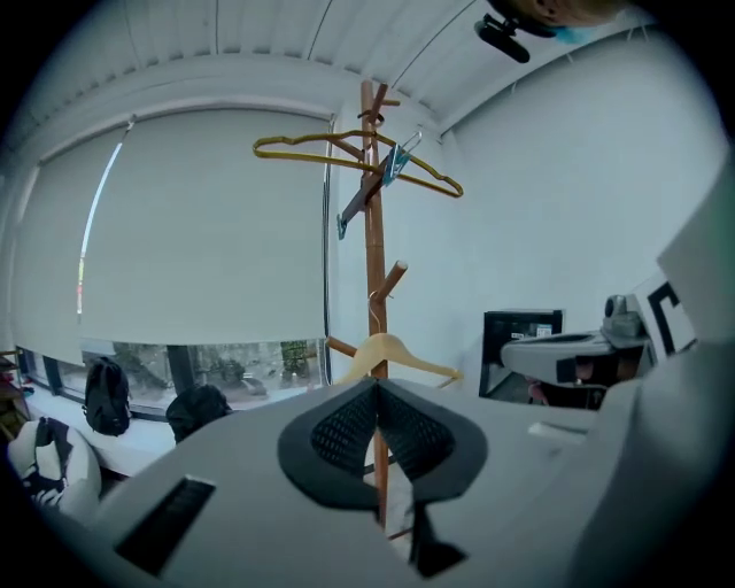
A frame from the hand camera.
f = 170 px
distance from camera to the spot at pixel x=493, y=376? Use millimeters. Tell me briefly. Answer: Maybe 759 mm.
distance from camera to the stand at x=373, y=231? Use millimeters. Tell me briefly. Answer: Maybe 292 mm.
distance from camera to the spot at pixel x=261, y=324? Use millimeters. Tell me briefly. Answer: Maybe 841 mm.
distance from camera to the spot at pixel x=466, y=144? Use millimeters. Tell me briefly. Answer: Maybe 1164 mm.
